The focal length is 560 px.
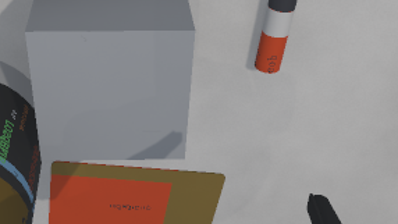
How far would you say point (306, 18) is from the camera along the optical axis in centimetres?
23.4

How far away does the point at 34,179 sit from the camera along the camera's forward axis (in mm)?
206

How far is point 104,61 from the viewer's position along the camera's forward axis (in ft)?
0.574

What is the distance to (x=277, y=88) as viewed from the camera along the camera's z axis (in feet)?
0.830

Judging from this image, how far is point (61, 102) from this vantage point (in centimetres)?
18.2

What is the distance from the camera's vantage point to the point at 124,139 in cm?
19.4
